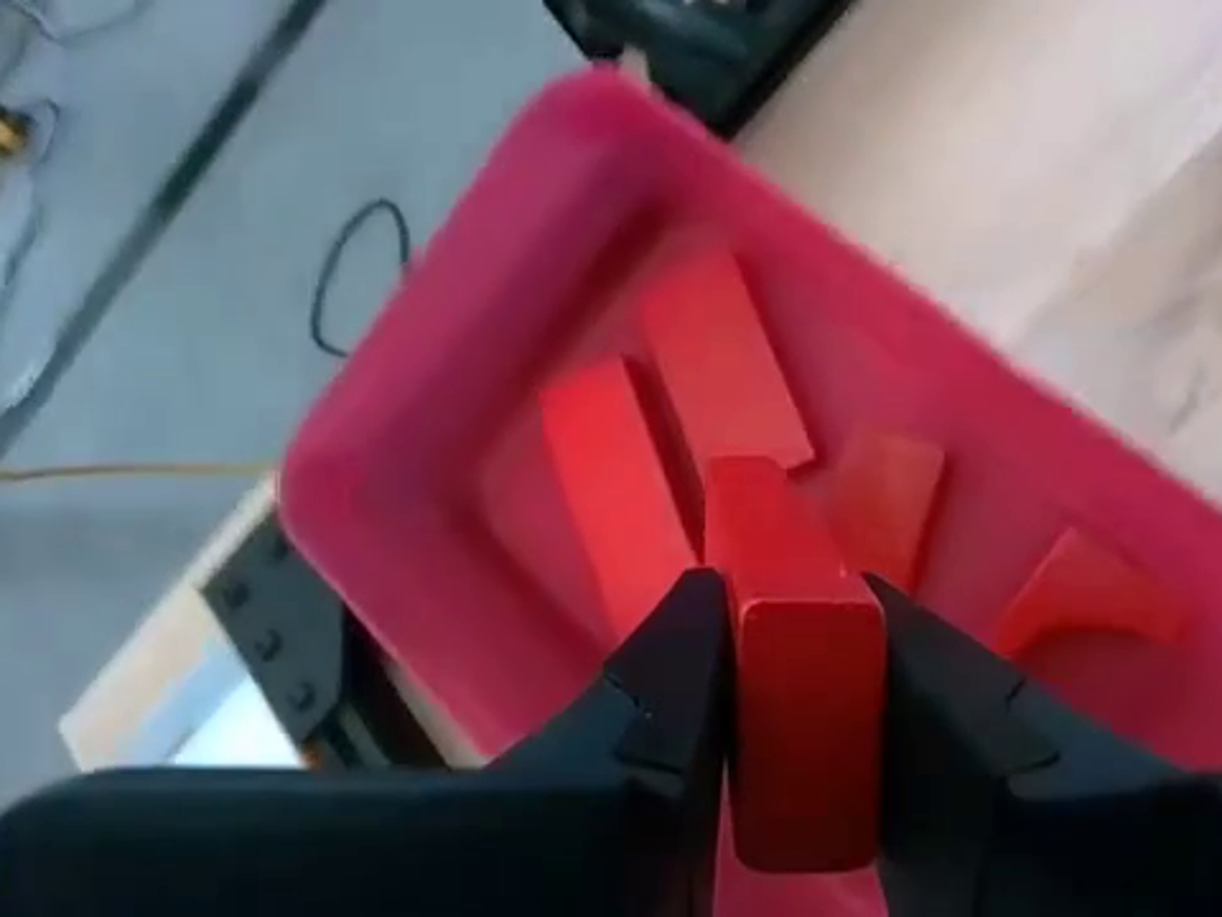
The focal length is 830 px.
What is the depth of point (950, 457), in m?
0.20
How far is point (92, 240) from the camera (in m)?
1.56
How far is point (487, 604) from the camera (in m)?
0.21
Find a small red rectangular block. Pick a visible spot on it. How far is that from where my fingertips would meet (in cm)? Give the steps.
Where the fingertips would meet: at (789, 610), depth ~ 11.0 cm
Small red rectangular block: at (594, 424), depth ~ 21.9 cm
Forward = object depth - fingertip depth = 21.9 - 11.0 = 10.9 cm
Right of the fingertips ~ -4.1 cm
Down from the fingertips ~ -3.0 cm
Total distance = sqrt(forward**2 + right**2 + down**2) = sqrt(10.9**2 + (-4.1)**2 + (-3.0)**2) = 12.0 cm
